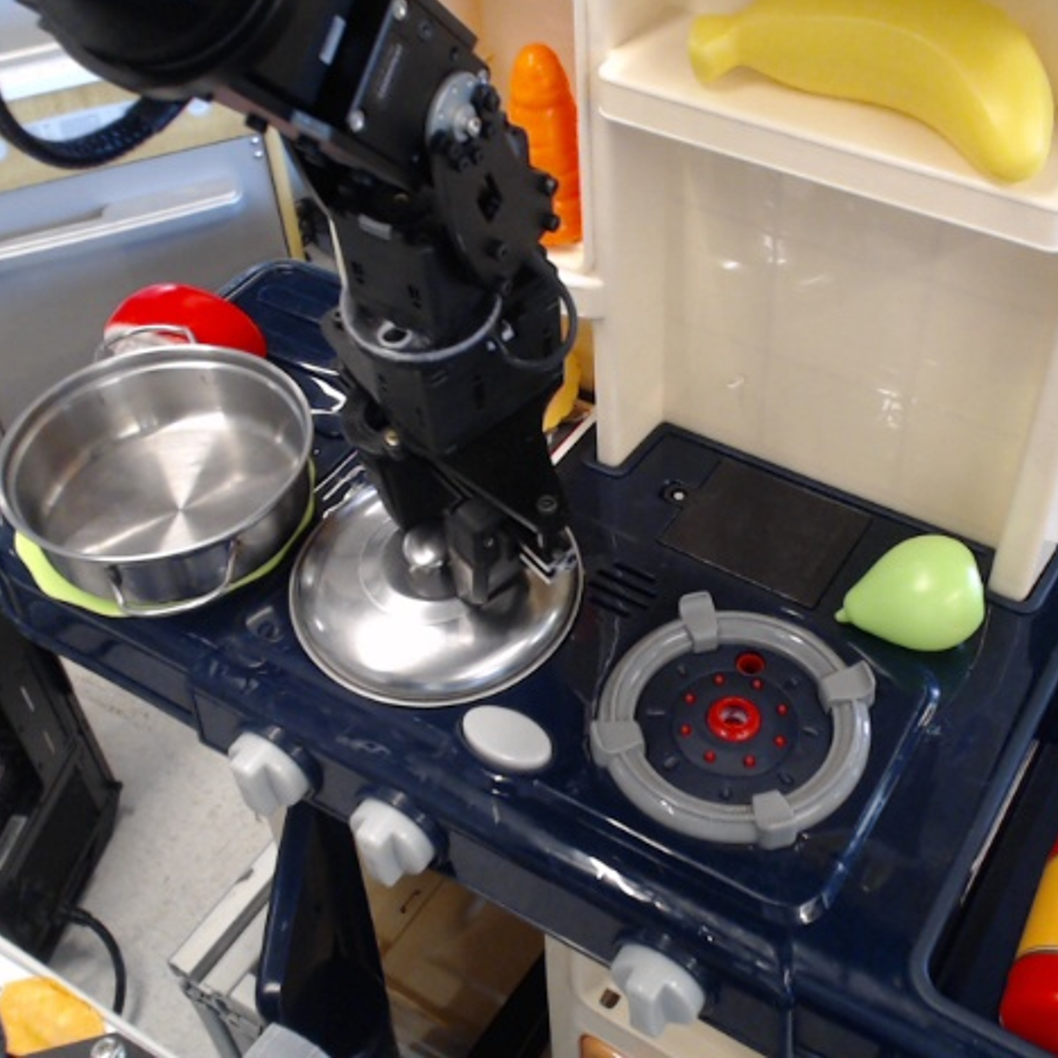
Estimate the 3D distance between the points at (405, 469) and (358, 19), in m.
0.186
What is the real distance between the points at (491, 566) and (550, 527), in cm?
3.5
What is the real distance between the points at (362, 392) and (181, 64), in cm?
19.1
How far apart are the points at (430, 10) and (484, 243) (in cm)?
6.2
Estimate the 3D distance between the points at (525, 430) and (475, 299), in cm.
4.9
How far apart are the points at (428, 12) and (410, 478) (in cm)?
18.8
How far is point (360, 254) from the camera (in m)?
0.325
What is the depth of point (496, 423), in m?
0.381
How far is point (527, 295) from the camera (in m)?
0.355
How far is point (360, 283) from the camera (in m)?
0.335
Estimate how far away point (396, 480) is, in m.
0.426
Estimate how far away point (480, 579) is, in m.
0.402
